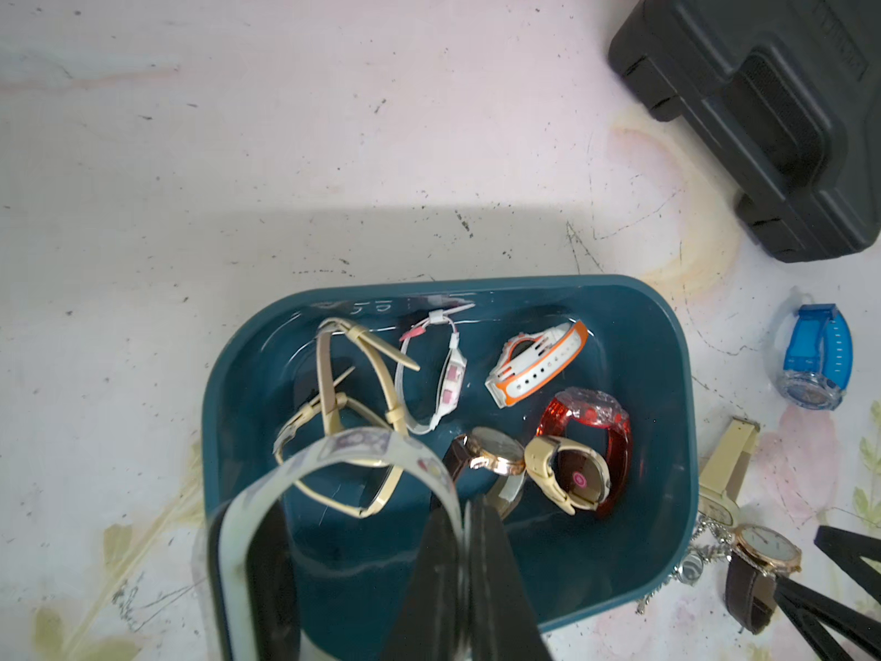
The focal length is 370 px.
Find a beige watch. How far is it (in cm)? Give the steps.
Position in the image: (723, 471)
Edges: (714, 519), (738, 418)
Size in the image = √((738 − 714)² + (519 − 418)²) = 104 px
Real size ≈ 7.4 cm
Depth = focal length × real size / size in the image = 370 × 7.4 / 104 = 26.3 cm
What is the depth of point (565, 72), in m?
0.267
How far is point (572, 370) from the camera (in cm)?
25.9
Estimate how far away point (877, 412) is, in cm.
35.7
